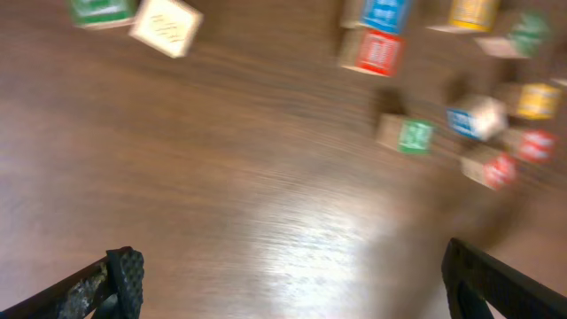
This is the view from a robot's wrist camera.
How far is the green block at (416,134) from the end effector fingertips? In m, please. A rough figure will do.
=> 0.22 metres.
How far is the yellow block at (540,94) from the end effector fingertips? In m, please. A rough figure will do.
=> 0.34 metres.
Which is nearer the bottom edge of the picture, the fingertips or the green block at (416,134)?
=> The fingertips.
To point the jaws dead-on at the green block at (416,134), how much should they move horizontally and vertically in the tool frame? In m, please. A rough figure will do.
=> Right: 0.12 metres and down: 0.02 metres.
